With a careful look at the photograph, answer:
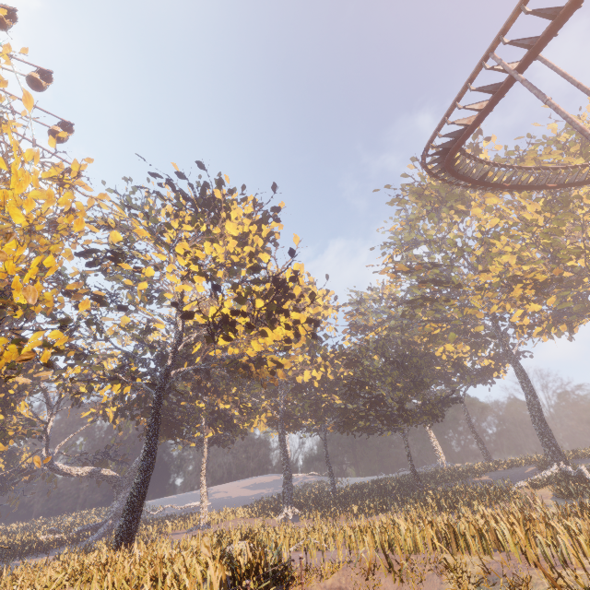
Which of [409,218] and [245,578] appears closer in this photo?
[245,578]

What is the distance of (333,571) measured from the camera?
10.8m

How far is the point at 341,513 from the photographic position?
32438mm

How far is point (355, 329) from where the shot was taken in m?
56.5

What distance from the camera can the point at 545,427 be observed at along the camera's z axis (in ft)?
99.9

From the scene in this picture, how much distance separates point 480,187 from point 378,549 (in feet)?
79.0

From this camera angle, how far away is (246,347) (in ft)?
79.4

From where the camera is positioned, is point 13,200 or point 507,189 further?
point 507,189

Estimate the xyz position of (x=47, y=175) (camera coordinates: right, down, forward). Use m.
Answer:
(-7.49, -3.61, 8.92)

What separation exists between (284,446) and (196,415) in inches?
529

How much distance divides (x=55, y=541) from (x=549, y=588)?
172 feet

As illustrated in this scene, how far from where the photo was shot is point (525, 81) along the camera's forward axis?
9641 millimetres

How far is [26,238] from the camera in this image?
38.2 feet

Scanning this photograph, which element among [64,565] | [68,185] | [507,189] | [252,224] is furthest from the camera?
[252,224]

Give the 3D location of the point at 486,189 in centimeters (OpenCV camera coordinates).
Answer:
(1491, -823, 2300)

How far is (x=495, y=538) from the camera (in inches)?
456

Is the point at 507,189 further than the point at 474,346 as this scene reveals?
No

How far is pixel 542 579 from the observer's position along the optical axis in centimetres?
840

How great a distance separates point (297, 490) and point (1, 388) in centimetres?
4522

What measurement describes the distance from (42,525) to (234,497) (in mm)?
35563

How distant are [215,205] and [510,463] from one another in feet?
160

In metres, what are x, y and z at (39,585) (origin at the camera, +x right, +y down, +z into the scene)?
(-10.22, 11.62, 11.78)

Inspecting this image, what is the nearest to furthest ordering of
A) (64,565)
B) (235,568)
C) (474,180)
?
(235,568) < (64,565) < (474,180)
